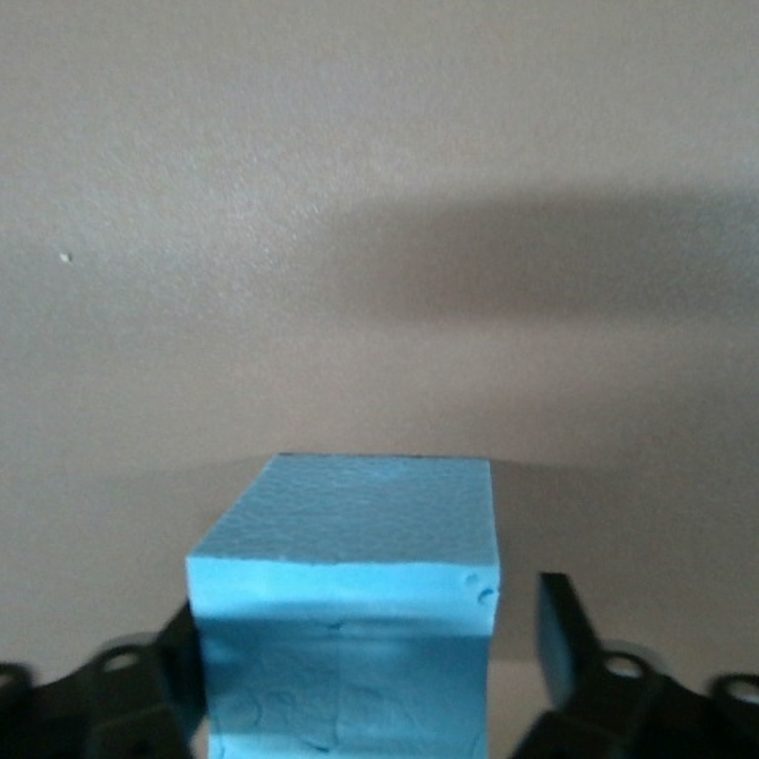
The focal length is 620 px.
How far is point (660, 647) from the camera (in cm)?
17.1
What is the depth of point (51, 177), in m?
0.150
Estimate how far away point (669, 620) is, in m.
0.169
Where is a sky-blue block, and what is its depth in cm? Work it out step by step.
Location: (345, 581)
Opposite edges: (192, 606), (495, 606)
Apparent size = 495 - 192 = 303 px
Actual size ~ 5.6 cm
Distance from the camera = focal length * actual size / apparent size = 620 * 5.6 / 303 = 11.5 cm
